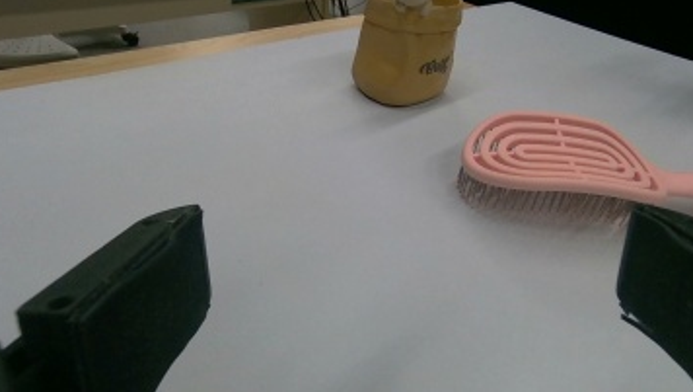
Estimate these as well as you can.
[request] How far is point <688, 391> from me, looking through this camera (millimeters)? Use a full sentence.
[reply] The z-distance from the camera to point <688, 391> is 164 mm.
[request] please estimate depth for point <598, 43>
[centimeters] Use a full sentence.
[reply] Looking through the camera, point <598, 43> is about 52.0 cm away.
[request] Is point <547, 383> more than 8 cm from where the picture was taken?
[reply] Yep
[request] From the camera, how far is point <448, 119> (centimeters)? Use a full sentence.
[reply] The estimated depth of point <448, 119> from the camera is 33.3 cm.
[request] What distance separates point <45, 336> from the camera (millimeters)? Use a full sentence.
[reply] From where the picture was taken, point <45, 336> is about 55 mm away.
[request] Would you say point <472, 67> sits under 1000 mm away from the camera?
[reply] Yep
